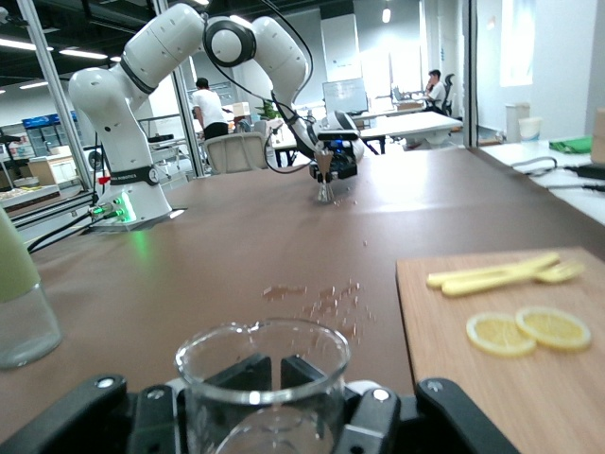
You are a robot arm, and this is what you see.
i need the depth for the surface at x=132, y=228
0.951m
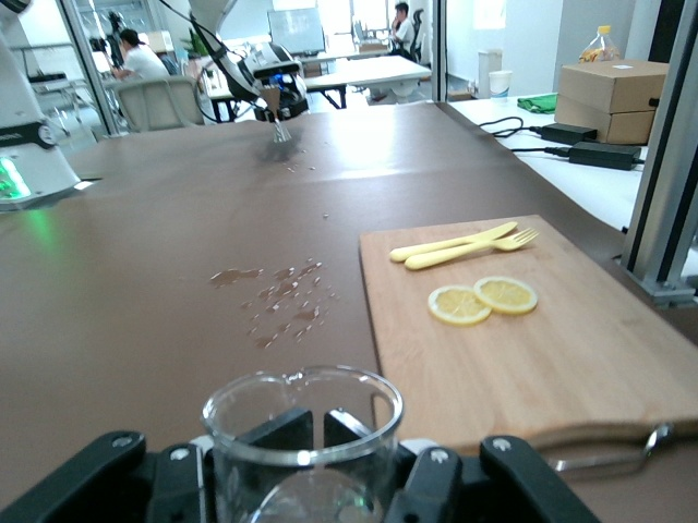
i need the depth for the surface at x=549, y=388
0.298m
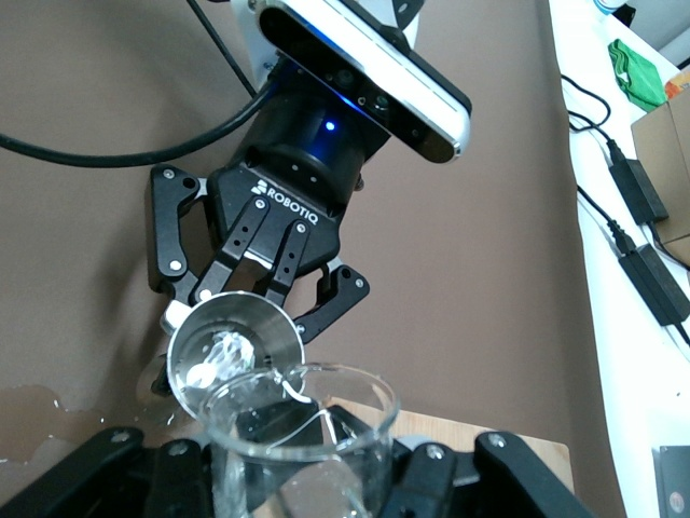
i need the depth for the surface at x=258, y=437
0.124m
